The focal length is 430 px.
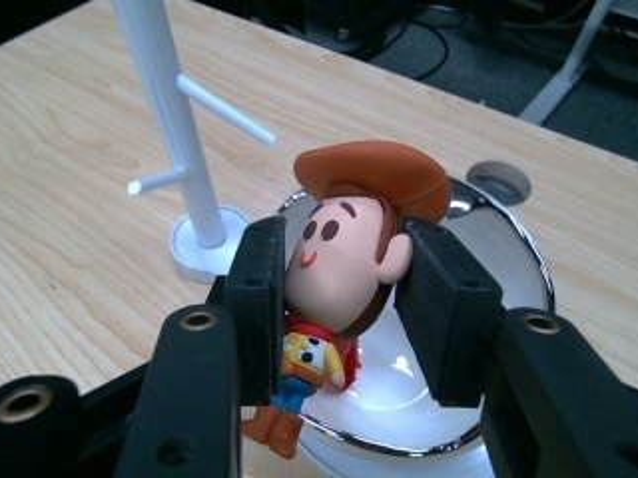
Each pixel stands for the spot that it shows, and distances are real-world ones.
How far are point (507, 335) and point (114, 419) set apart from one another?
6.1cm

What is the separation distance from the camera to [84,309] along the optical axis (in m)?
0.283

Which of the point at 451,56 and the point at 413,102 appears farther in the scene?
the point at 451,56

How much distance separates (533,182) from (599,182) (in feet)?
0.167

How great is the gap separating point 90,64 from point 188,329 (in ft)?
1.618

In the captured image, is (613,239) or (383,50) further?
(383,50)

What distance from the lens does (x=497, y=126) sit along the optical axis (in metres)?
0.386

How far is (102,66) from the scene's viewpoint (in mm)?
454

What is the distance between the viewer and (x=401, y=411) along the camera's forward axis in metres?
0.220

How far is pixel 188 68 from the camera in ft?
1.468

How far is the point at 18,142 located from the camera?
0.385 meters

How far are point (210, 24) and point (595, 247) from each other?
453 mm

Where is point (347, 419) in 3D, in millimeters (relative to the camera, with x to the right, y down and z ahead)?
(13, 83, 198)

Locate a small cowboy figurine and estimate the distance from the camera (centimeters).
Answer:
(345,269), 9.4 centimeters

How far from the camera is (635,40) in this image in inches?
62.99

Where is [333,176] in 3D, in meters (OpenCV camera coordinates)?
(0.004, -0.015, 0.107)

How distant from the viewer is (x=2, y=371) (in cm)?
25.9

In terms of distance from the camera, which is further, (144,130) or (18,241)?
(144,130)

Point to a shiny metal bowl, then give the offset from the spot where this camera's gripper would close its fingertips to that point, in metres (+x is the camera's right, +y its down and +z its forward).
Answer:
(507, 247), offset (0.078, -0.002, 0.083)
